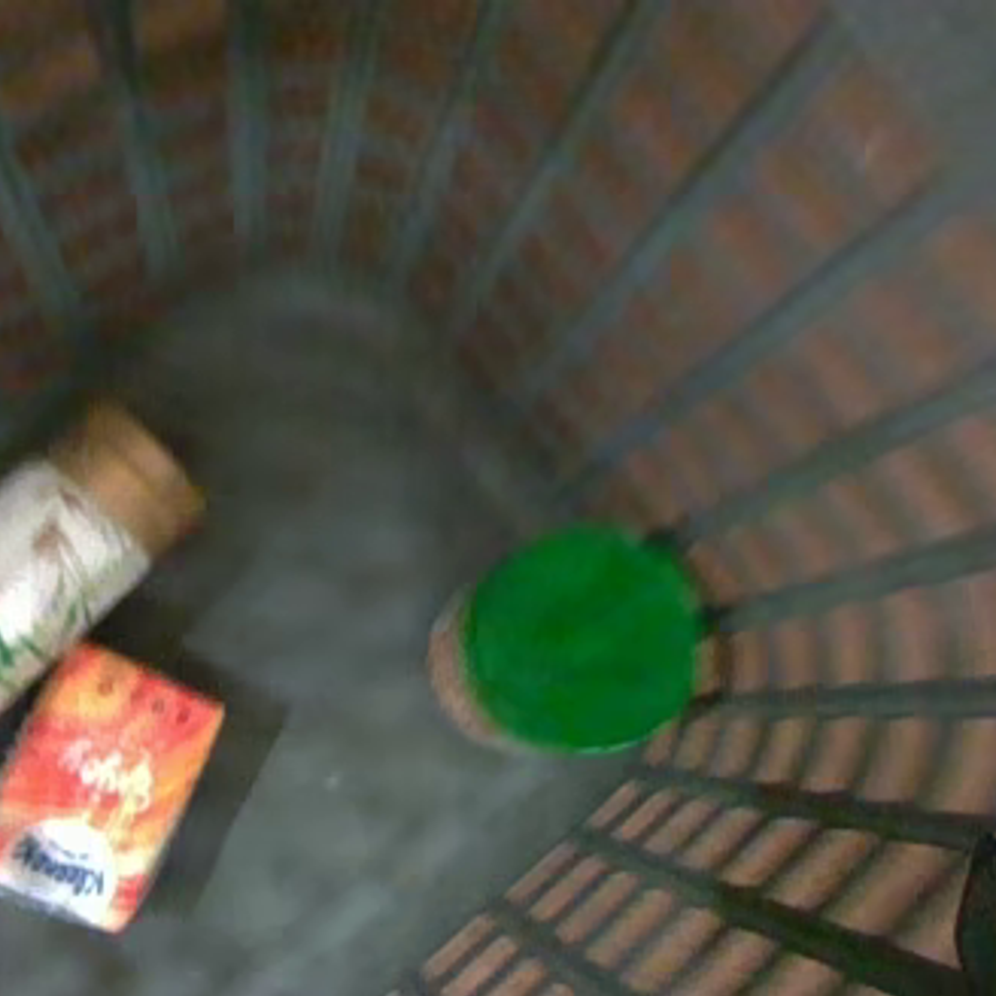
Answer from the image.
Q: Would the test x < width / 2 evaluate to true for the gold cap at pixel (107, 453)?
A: yes
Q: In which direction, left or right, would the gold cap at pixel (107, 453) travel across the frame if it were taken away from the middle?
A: left
